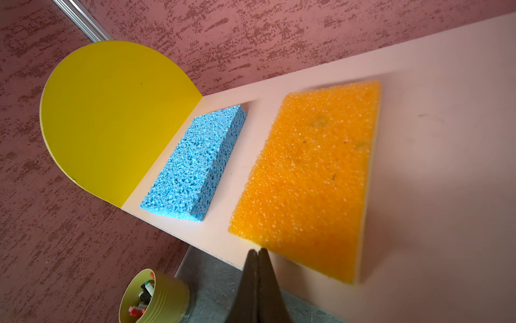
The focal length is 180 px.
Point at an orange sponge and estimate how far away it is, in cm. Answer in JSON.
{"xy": [307, 179], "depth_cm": 10.1}
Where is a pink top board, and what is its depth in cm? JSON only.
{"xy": [447, 140], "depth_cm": 9.8}
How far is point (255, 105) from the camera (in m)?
0.215
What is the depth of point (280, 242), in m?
0.089
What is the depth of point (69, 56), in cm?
18.5
